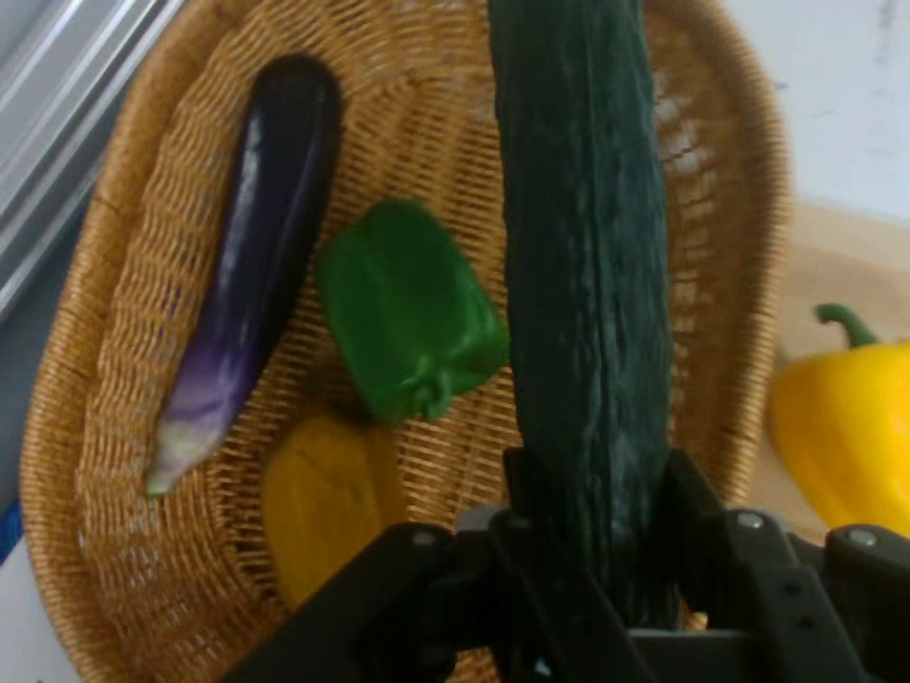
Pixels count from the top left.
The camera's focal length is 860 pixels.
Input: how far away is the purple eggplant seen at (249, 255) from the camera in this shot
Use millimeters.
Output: 366 mm.
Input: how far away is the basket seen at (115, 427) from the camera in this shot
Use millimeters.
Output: 359 mm.
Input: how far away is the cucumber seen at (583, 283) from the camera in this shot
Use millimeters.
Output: 151 mm.
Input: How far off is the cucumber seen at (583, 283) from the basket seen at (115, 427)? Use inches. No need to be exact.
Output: 11 in.
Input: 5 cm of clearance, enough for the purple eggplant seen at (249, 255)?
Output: Yes.
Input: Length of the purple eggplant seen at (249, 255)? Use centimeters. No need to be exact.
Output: 18 cm.
